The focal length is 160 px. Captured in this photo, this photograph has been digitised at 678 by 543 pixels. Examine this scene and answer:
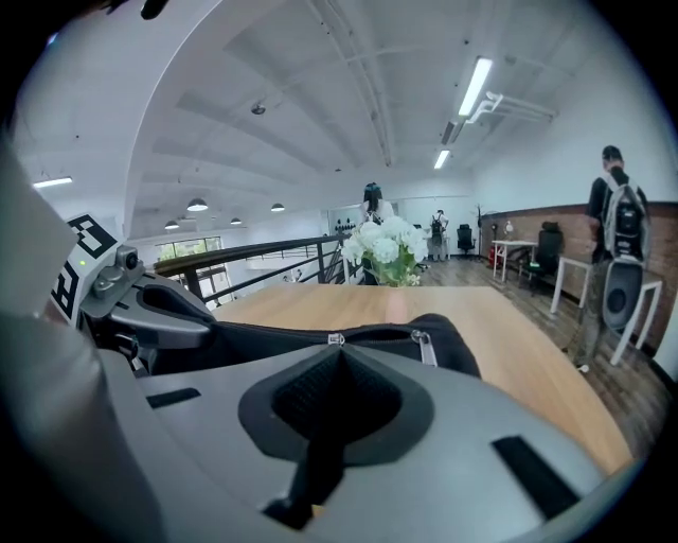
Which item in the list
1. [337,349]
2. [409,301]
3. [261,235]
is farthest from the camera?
[261,235]

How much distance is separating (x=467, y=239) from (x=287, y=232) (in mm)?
6055

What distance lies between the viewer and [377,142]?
3.475m

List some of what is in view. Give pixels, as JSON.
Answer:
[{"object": "silver zipper slider", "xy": [335, 340]}, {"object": "backpack", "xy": [620, 249]}]

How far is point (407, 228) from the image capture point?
0.890ft

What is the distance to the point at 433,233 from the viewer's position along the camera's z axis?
4.426 meters

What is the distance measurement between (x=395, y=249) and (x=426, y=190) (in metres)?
5.766

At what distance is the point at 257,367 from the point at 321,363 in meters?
0.034

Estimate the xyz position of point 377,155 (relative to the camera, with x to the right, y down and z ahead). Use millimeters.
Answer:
(1143, -3491, 4324)

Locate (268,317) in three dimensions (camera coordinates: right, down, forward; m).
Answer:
(-0.262, 0.182, 0.536)

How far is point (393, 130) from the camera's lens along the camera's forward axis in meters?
3.014

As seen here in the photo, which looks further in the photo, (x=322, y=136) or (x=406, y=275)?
(x=322, y=136)

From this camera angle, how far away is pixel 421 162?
14.702ft

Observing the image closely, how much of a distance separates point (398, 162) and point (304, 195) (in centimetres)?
353.9

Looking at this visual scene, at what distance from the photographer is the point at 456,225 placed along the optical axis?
4.378 metres

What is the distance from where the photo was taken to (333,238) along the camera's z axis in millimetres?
2197

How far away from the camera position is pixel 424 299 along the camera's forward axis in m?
0.551

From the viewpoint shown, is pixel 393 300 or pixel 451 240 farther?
pixel 451 240
